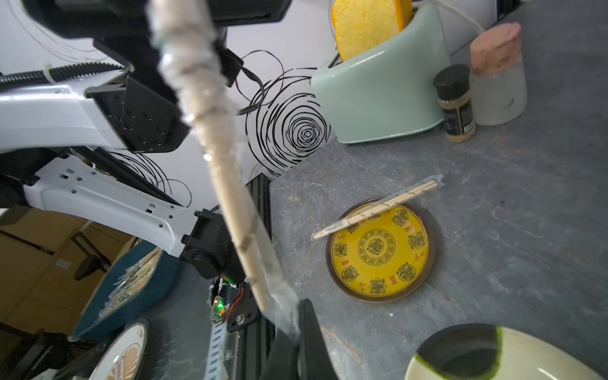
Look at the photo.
Query: What's the approach-axis offset to the yellow plate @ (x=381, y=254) from the fingertips (inches)? Digits only.
Result: 6.7
Query: gripper has to go left to reach the yellow plate? Yes or no?
Result: no
